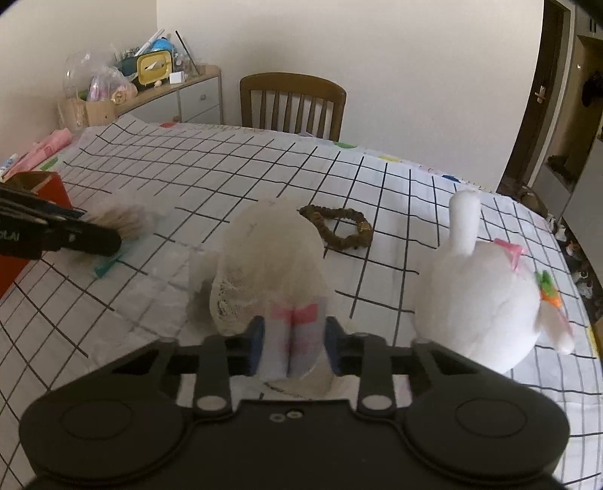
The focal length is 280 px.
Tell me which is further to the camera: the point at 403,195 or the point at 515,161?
the point at 515,161

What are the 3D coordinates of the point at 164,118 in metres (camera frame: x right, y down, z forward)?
(-0.439, -0.464, 0.782)

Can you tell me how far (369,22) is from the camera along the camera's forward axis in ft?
2.370

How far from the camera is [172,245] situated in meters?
0.258

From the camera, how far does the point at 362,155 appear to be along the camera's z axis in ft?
1.387

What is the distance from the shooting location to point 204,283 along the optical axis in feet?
0.676

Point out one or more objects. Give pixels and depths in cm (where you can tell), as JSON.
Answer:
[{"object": "white plush rabbit", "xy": [479, 297], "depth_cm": 13.9}, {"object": "small pink-and-white packet", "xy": [296, 339], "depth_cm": 13.8}, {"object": "brown bead bracelet", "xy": [339, 225]}, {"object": "cream gauze cloth", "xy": [270, 264], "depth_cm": 17.3}]

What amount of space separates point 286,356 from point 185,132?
0.494 metres

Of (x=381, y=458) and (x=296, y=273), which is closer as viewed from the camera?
(x=381, y=458)

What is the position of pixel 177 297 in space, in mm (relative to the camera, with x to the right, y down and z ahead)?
(-97, 34, 215)

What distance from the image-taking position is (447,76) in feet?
2.516

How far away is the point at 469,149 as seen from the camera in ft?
3.050

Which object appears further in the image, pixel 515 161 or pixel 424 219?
pixel 515 161

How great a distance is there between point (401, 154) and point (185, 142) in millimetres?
904

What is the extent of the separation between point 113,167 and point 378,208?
0.423 m

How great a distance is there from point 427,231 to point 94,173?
0.517 metres

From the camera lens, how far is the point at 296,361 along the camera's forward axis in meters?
0.139

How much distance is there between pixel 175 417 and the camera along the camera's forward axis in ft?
0.157
